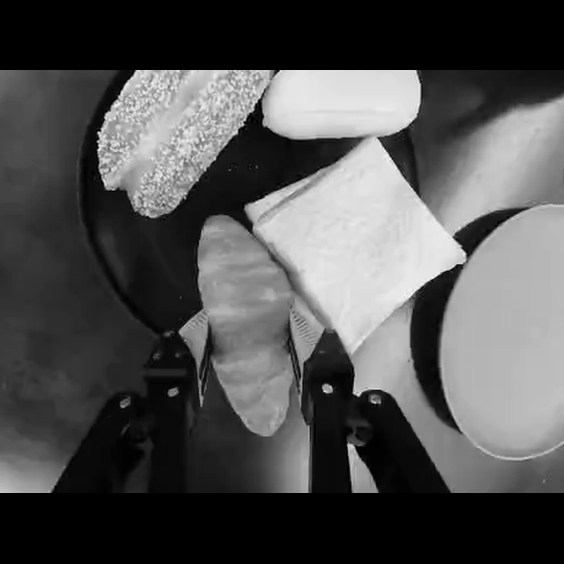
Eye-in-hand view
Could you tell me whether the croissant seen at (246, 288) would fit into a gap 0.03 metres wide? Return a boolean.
false
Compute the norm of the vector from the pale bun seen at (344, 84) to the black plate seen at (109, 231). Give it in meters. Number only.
0.177
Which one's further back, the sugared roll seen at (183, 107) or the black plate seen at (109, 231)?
black plate
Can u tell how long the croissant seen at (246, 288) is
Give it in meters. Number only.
0.137
